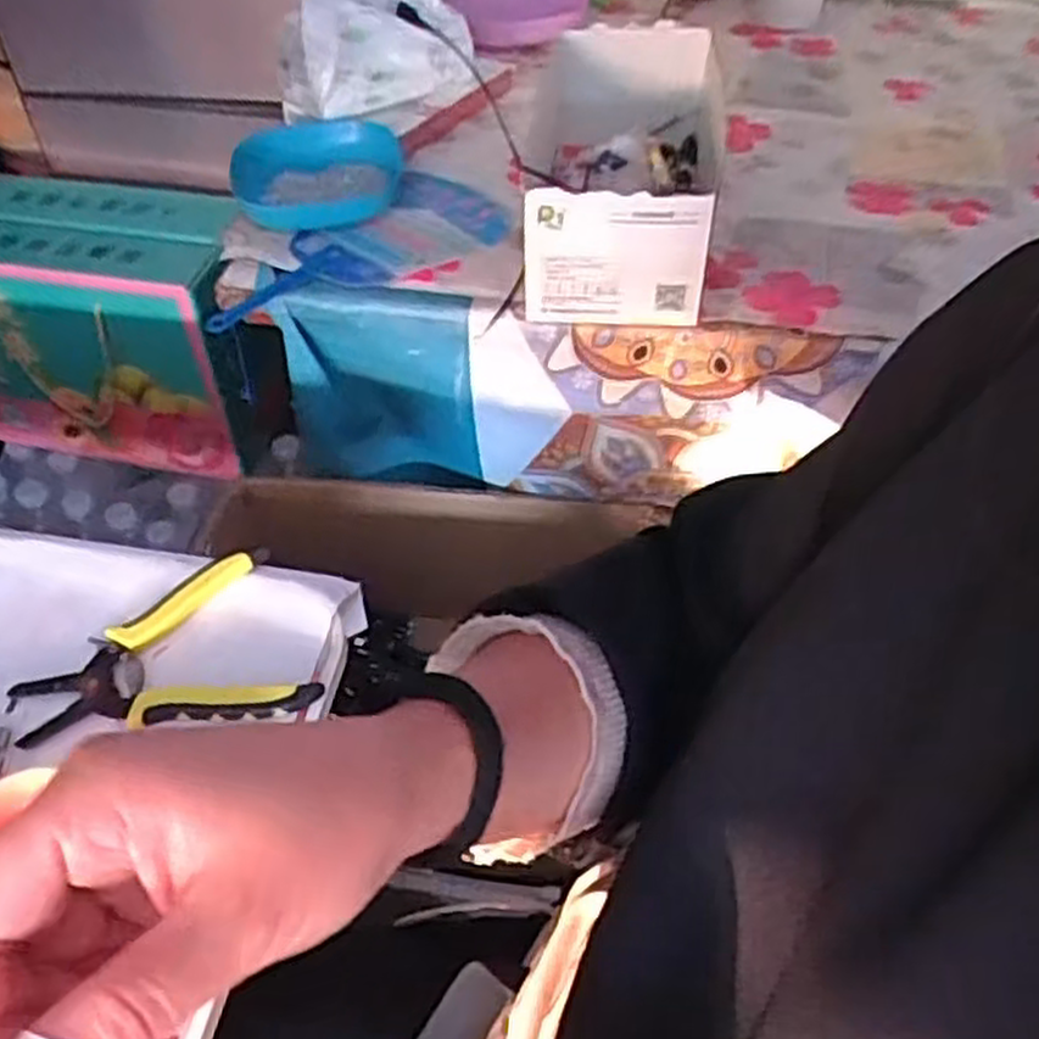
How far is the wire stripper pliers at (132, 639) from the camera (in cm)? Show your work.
Edge pixels: (15, 741), (322, 696)
Real span across the line of sight: about 17.5 cm
Apparent span = sqrt((322 - 15)^2 + (741 - 696)^2) = 310 px
Focal length: about 930 px
Distance from the camera = focal length * real span / apparent span = 930 * 17.5 / 310 = 52.5 cm
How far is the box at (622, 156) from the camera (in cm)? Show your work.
Edge pixels: (628, 24), (618, 325)
Real span across the line of sight: about 22.8 cm
Apparent span = sqrt((628 - 618)^2 + (325 - 24)^2) = 301 px
Distance from the camera = focal length * real span / apparent span = 930 * 22.8 / 301 = 70.4 cm
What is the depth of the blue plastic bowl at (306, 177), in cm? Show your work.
Edge pixels: (229, 185), (405, 167)
Real span across the line of sight: about 14.7 cm
Apparent span = sqrt((405 - 229)^2 + (185 - 167)^2) = 177 px
Distance from the camera = focal length * real span / apparent span = 930 * 14.7 / 177 = 77.2 cm
